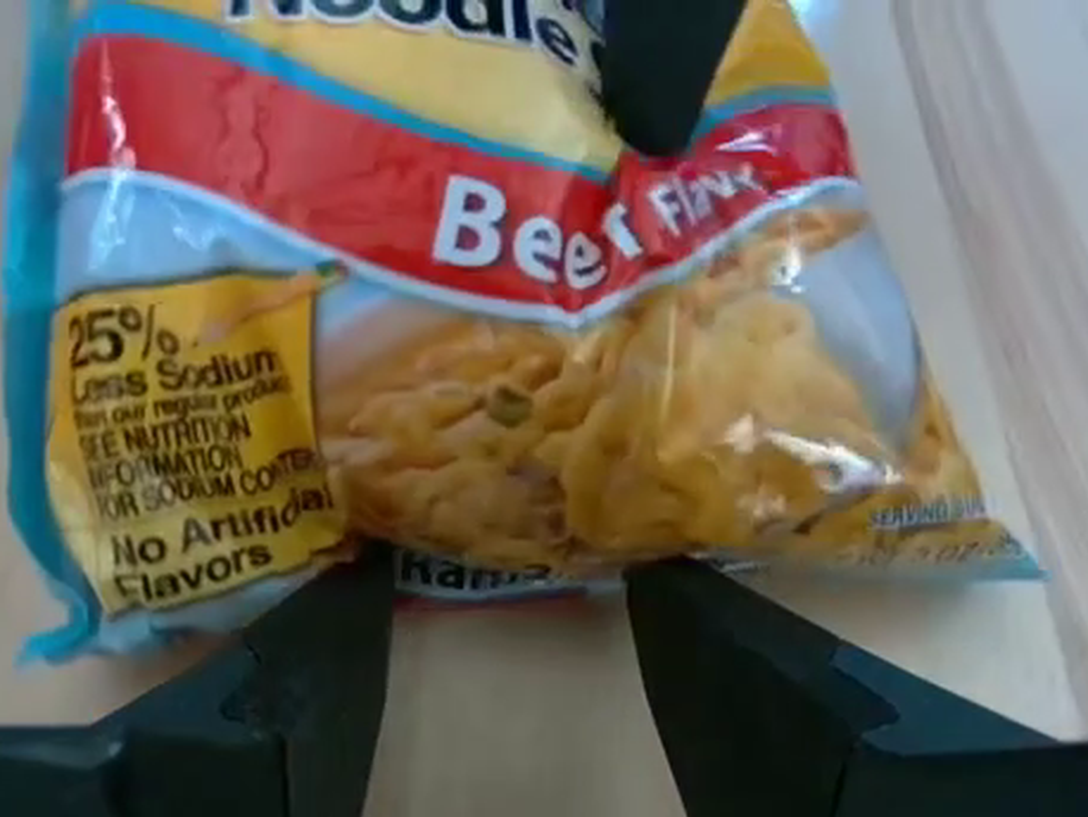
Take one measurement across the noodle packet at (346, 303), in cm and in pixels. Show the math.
Physical size: about 11.2 cm
Endpoints: (6, 333), (884, 258)
Size in pixels = sqrt((884 - 6)^2 + (333 - 258)^2) = 881 px
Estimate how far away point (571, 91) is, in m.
0.093
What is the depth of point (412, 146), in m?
0.088
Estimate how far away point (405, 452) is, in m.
0.088
